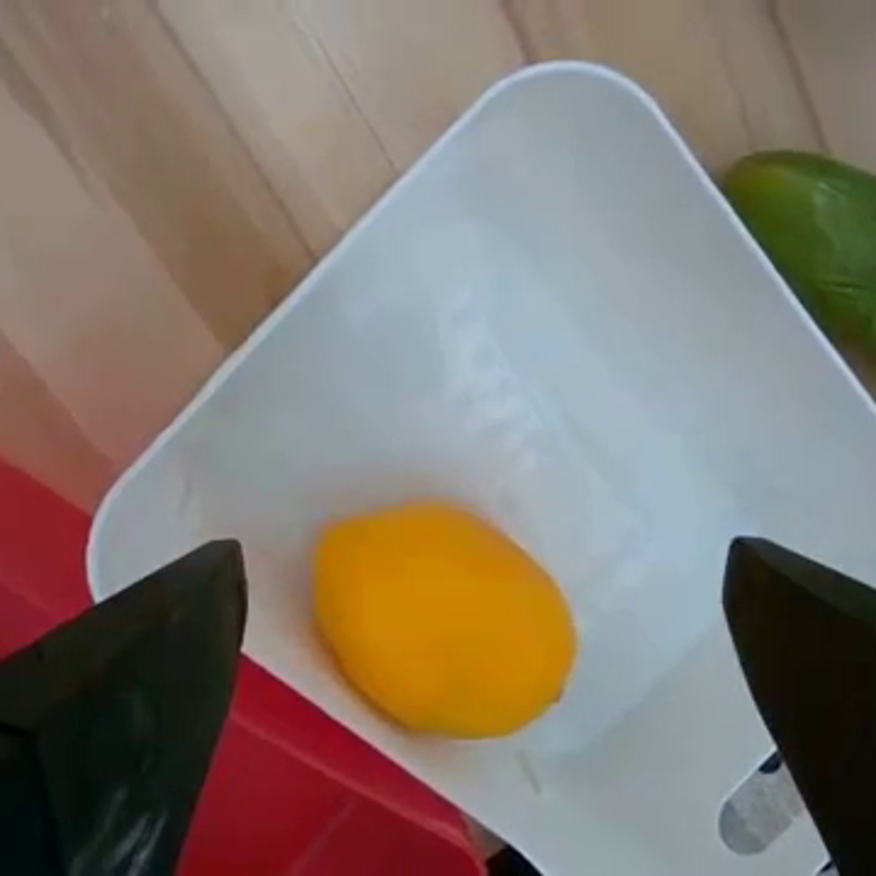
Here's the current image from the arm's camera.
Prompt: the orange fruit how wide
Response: My estimate is 6.9 cm.

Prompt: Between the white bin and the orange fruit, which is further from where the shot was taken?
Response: The more distant is the white bin.

